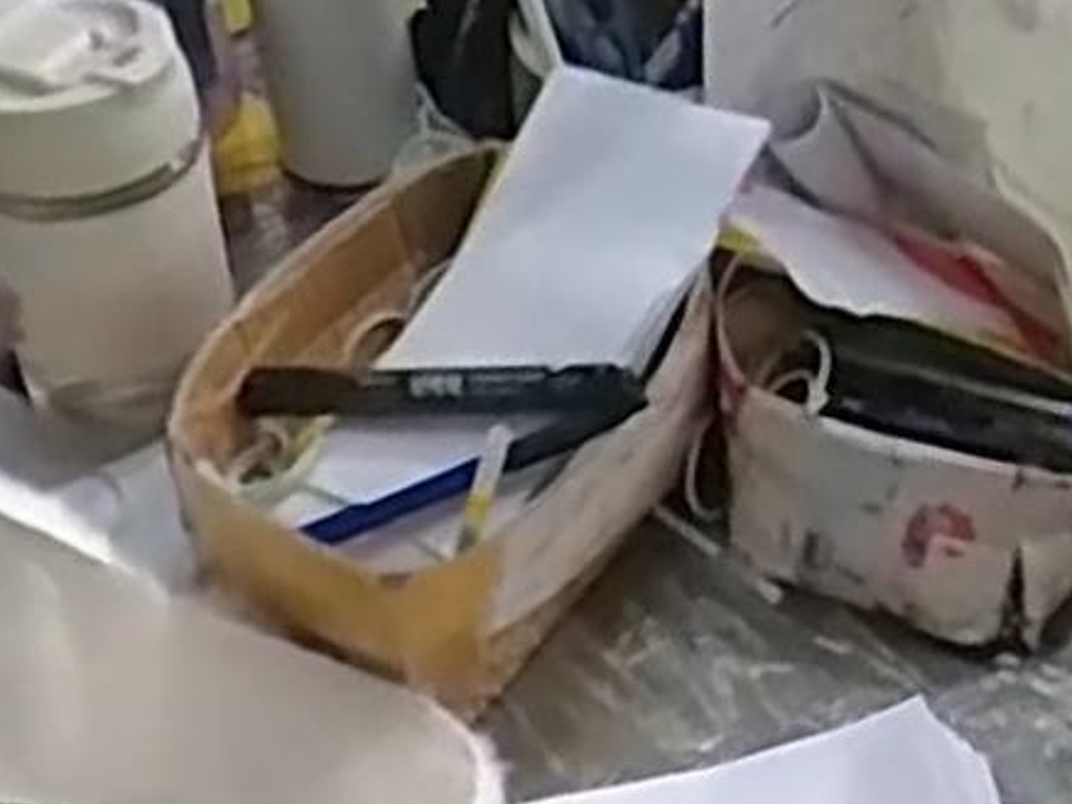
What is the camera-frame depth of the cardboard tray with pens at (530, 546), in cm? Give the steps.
Opposite edges: (499, 145), (202, 577)
True size across the view ≈ 18.1 cm
Apparent size = √((499 - 202)² + (577 - 145)²) = 524 px
Focal length ≈ 1890 px
Depth = focal length · true size / apparent size = 1890 · 18.1 / 524 = 65.3 cm
